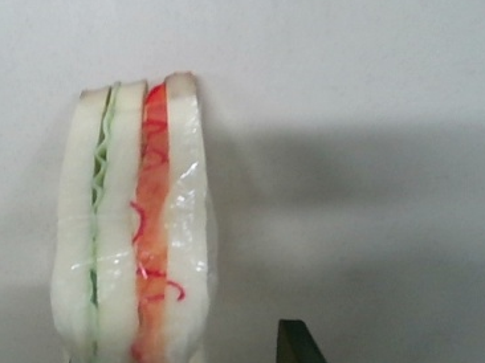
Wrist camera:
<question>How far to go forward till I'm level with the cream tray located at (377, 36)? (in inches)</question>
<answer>1.9 inches</answer>
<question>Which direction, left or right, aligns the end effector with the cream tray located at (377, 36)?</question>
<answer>right</answer>
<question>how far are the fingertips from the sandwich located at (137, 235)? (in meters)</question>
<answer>0.030 meters</answer>
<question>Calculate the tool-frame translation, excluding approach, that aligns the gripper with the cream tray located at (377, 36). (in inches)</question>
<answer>right by 3.6 inches, up by 3.7 inches</answer>
